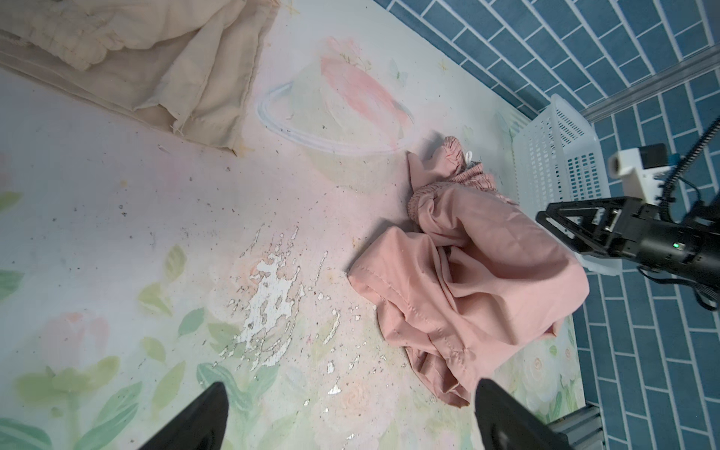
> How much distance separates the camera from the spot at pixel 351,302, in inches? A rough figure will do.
13 in.
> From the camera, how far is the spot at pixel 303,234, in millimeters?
308 mm.
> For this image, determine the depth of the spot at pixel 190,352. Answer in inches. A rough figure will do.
9 in.
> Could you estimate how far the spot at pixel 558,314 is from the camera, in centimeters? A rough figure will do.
27 cm.
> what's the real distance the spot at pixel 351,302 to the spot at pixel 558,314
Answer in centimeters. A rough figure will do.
23 cm.
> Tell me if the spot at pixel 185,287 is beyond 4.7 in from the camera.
Yes.
